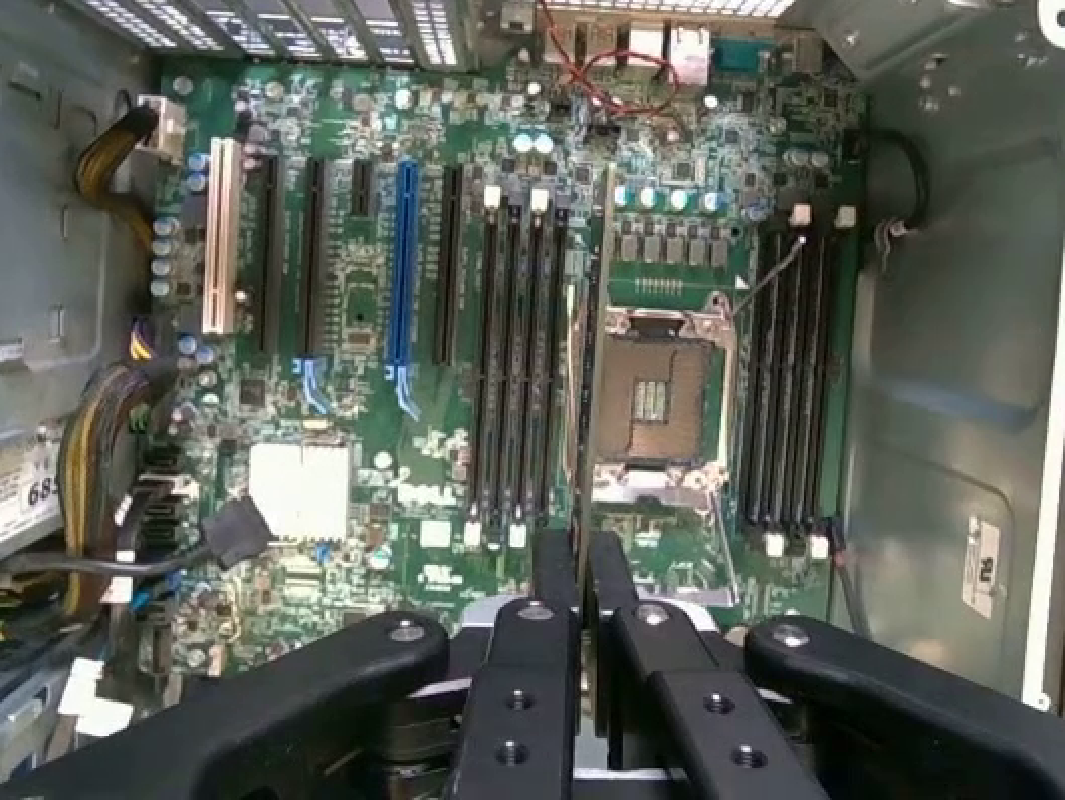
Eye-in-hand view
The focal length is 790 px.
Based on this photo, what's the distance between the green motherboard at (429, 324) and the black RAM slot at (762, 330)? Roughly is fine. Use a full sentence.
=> The straight-line distance between the green motherboard at (429, 324) and the black RAM slot at (762, 330) is 15 centimeters.
